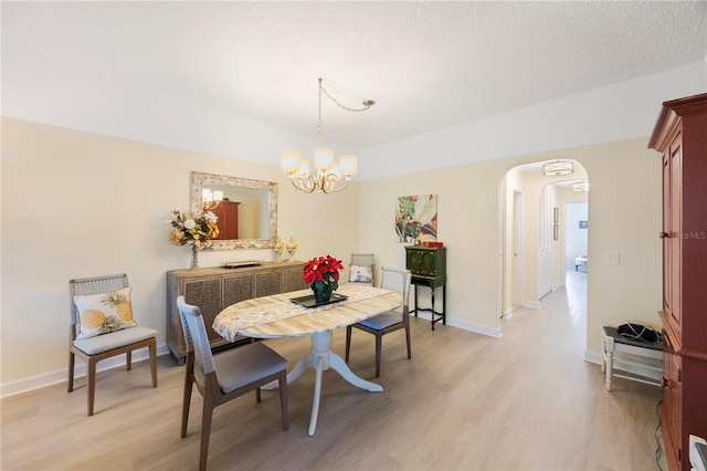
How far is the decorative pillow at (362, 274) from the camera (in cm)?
453.5
